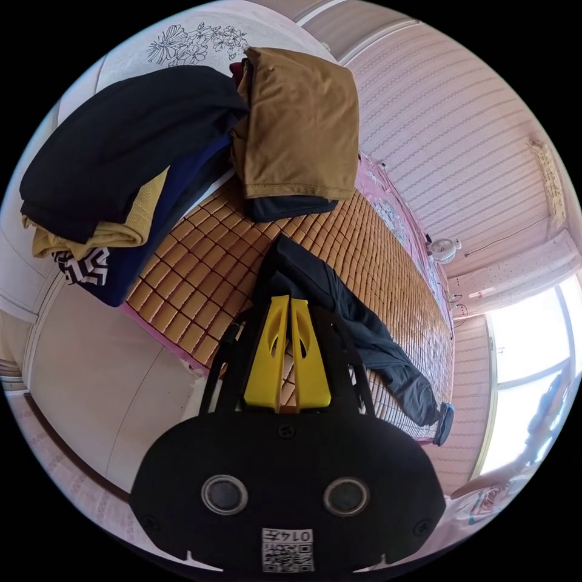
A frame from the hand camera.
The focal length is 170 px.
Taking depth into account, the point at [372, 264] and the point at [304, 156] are 0.419 meters apart.
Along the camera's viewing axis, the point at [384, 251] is 0.636 meters out.
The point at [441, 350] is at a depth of 0.851 meters.
